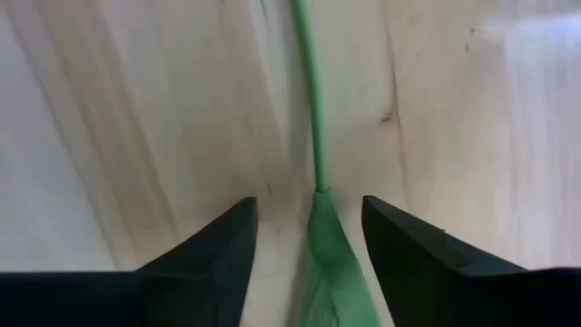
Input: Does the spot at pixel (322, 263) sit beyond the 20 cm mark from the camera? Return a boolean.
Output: False
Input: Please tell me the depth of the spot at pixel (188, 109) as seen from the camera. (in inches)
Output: 3.7 in
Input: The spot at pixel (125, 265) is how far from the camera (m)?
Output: 0.101 m
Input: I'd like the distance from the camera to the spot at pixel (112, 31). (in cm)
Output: 8.7 cm
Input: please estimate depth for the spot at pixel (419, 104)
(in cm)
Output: 10.5 cm
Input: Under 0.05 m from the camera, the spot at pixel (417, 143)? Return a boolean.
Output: False
